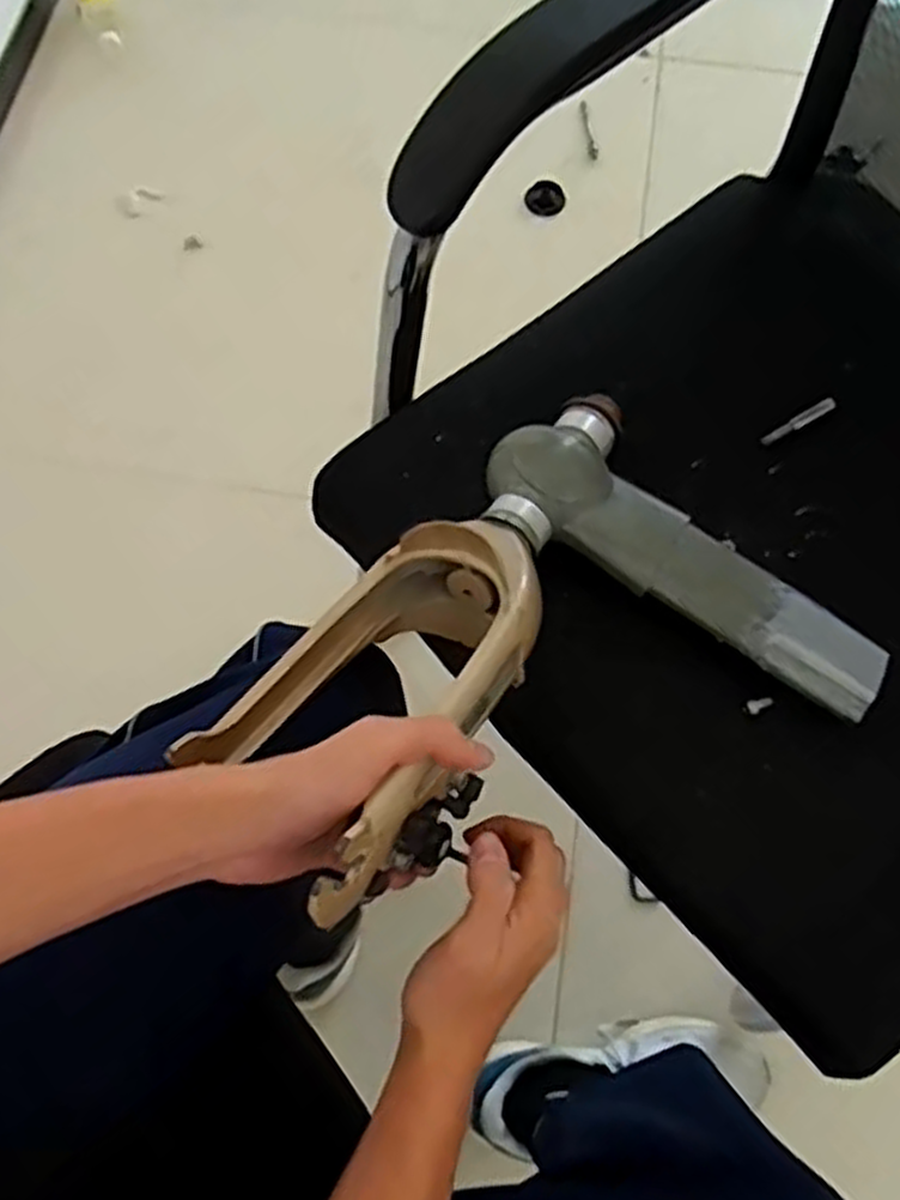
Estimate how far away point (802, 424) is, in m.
0.609
